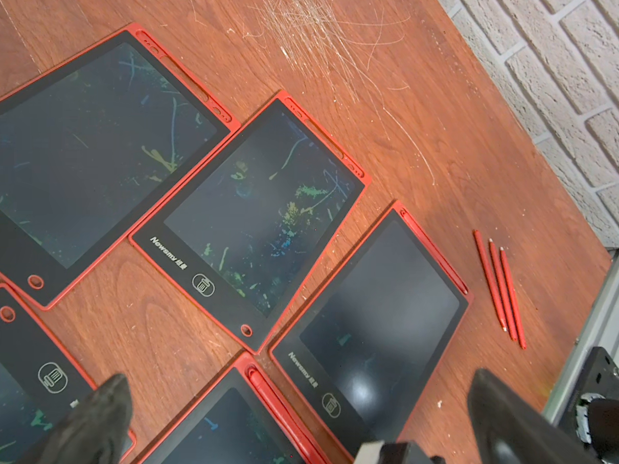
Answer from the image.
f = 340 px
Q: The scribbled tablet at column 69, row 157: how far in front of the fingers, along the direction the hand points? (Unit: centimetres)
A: 20.2
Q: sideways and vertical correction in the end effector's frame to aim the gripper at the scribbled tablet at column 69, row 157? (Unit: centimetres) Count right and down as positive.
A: -19.4, 2.1
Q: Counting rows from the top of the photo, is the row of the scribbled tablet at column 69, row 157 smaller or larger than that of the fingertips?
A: smaller
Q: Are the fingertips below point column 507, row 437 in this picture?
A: no
